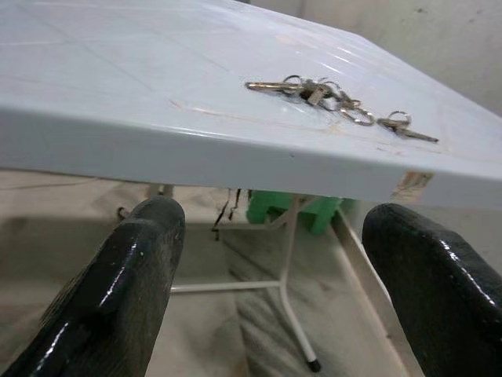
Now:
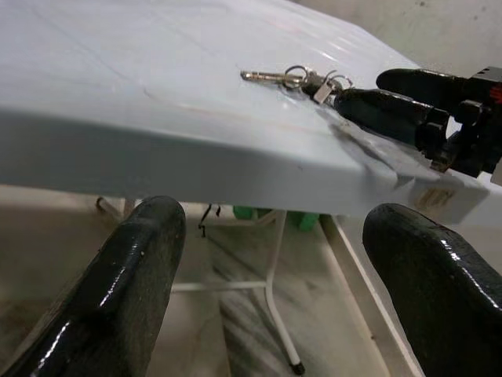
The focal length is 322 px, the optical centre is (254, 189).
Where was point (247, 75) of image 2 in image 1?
[251, 84]
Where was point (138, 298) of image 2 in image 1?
on the gripper
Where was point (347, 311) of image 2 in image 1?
[361, 310]
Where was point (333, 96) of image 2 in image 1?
[325, 99]
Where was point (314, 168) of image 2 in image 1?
[306, 156]
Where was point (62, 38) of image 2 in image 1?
[103, 63]
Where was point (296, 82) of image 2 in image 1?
[293, 89]
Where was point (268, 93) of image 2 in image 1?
[269, 99]
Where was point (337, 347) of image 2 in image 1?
[352, 345]
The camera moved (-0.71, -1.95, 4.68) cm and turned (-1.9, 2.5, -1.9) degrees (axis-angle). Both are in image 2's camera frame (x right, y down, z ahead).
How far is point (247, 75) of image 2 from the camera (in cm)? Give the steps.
Match in image 1: (251, 84)
Lens distortion: small
With the camera's turn undone = (251, 84) rotated by (1.9, -2.5, 1.9) degrees = (241, 72)
Disparity in x = 241 - 247 = -6 px, too small to triangulate
Depth ~ 26.0 cm
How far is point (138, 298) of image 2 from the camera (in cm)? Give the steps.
Match in image 1: it moves with the camera, so can't triangulate
Depth ~ 6.5 cm
